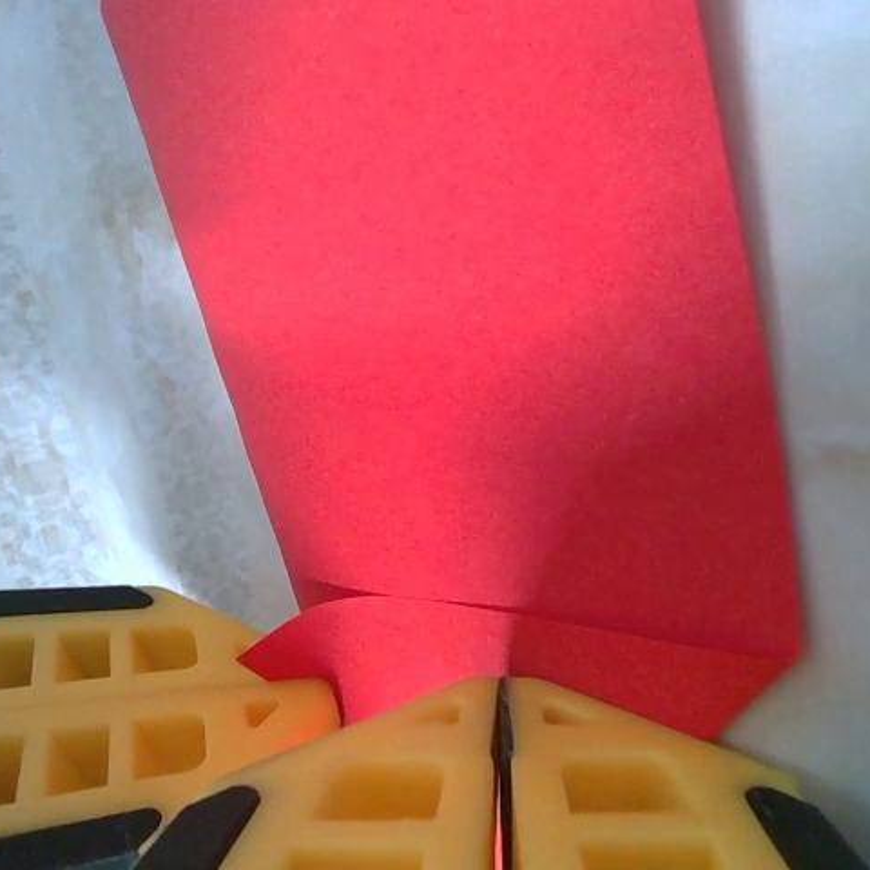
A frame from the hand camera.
The left/right displacement of the red paper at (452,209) relative to the tool tip is 0.6 centimeters to the left.
